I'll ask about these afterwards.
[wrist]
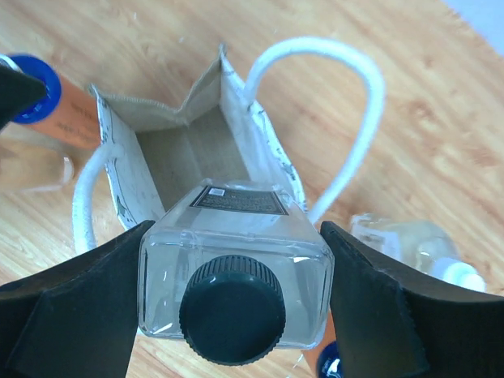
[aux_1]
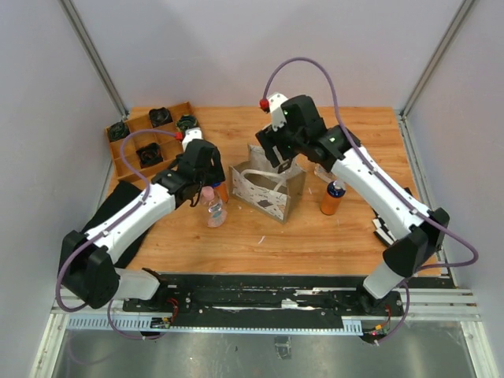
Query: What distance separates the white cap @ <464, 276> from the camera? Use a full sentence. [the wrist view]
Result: The distance between the lens and the white cap @ <464, 276> is 24.8 centimeters.
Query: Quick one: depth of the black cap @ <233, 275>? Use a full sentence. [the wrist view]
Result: The camera is separated from the black cap @ <233, 275> by 9.0 centimeters.
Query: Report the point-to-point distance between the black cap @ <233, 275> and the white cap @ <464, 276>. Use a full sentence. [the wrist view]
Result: The straight-line distance between the black cap @ <233, 275> and the white cap @ <464, 276> is 23.9 centimeters.
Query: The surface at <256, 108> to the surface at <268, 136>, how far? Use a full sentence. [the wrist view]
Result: Measured point to point, the surface at <256, 108> and the surface at <268, 136> are 2.6 centimeters apart.
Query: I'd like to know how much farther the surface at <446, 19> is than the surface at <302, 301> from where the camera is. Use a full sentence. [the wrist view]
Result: Along the optical axis, the surface at <446, 19> is offset behind the surface at <302, 301> by 34.4 centimeters.
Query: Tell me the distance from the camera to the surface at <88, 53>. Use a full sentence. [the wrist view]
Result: The surface at <88, 53> is at a depth of 39.1 centimeters.
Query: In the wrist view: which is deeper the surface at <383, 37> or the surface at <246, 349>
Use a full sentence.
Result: Of the surface at <383, 37> and the surface at <246, 349>, the more remote from the camera is the surface at <383, 37>.
